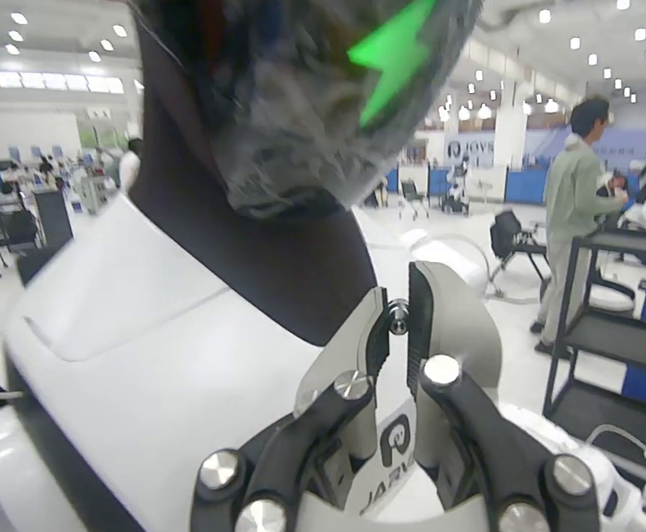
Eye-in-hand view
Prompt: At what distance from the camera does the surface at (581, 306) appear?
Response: 106 centimetres.

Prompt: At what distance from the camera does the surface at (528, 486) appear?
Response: 5 centimetres.

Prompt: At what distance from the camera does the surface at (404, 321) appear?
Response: 11 centimetres.

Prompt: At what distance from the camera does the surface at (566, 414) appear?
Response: 100 centimetres.

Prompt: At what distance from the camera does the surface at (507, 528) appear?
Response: 5 centimetres.

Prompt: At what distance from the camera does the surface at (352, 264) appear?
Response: 26 centimetres.

